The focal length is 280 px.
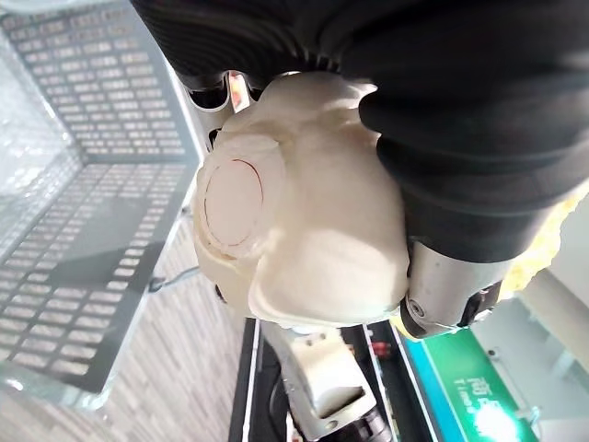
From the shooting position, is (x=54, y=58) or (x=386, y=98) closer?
(x=386, y=98)

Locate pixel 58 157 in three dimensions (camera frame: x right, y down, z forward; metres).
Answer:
(-0.318, -0.094, 0.360)

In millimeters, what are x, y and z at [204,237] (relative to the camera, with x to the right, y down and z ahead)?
(-34, 3, 97)

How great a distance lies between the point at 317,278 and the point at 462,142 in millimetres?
49

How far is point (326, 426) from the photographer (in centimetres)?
21.5

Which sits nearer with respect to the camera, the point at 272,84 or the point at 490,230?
the point at 490,230

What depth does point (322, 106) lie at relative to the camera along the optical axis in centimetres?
8.6

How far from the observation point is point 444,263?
3.05 inches

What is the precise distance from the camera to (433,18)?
0.046m

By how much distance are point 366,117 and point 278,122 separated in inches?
1.23

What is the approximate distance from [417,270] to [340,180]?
36mm

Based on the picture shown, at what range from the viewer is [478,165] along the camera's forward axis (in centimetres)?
5.5

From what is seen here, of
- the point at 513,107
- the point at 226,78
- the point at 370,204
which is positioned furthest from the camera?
the point at 226,78

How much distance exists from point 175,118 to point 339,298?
1.167 feet

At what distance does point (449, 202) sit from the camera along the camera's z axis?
0.063 metres

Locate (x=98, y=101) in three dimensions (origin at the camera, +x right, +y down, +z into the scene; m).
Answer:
(-0.252, -0.158, 0.343)

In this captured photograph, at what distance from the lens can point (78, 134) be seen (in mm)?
372

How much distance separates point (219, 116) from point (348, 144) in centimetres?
7.6

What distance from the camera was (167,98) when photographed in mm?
335

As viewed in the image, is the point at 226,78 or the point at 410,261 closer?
the point at 410,261

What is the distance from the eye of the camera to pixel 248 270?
3.52 inches

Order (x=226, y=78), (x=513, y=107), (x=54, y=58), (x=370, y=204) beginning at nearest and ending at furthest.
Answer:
1. (x=513, y=107)
2. (x=370, y=204)
3. (x=226, y=78)
4. (x=54, y=58)

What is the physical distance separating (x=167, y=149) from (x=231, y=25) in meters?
0.349
